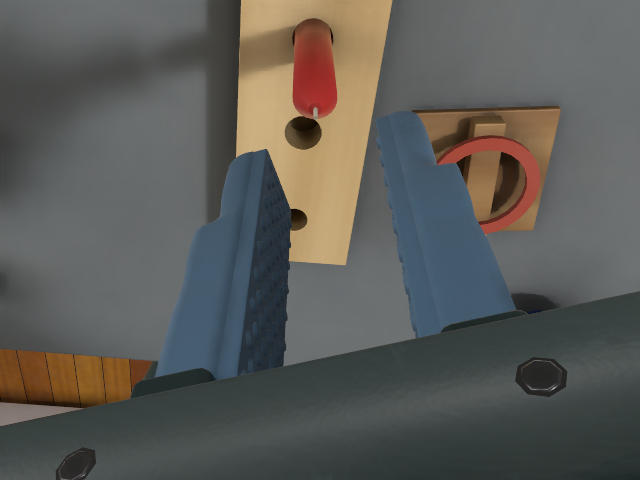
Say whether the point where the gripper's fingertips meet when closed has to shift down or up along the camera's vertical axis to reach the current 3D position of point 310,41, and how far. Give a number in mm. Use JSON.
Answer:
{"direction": "up", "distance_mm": 50}

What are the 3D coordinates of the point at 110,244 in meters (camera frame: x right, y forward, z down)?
(-0.110, 0.314, 0.002)

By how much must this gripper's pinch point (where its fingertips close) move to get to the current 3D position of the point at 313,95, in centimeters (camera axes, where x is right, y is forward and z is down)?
(-0.5, 2.8, -2.5)

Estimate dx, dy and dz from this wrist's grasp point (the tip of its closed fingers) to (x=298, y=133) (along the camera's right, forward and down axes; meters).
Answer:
(-0.013, 0.119, -0.030)

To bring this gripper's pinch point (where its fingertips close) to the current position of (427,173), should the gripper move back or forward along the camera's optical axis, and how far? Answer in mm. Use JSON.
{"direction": "back", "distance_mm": 36}

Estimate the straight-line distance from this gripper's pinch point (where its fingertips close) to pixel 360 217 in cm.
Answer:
15.7

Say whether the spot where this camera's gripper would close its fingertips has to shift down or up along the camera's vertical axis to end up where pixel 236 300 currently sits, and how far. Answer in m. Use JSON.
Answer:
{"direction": "down", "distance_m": 0.029}

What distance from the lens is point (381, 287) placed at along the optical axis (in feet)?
1.103

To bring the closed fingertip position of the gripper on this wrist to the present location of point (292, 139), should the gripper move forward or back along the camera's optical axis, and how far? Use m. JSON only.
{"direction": "forward", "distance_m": 0.111}

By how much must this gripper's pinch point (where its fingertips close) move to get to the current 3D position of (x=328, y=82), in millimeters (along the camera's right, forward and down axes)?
(0, 31, -29)

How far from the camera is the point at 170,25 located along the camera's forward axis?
24.8 cm

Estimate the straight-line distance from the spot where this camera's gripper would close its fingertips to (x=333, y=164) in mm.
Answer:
113

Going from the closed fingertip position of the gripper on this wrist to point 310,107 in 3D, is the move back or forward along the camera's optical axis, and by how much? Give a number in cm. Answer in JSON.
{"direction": "forward", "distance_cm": 2.7}

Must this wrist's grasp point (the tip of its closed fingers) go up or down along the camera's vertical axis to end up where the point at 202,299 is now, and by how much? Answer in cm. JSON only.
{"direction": "down", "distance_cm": 2.9}

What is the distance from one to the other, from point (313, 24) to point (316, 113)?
6.4cm

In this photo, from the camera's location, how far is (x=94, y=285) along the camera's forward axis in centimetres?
33.1

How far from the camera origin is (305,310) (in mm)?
345

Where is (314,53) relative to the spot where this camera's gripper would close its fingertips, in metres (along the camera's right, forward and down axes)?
(-0.005, 0.046, -0.043)
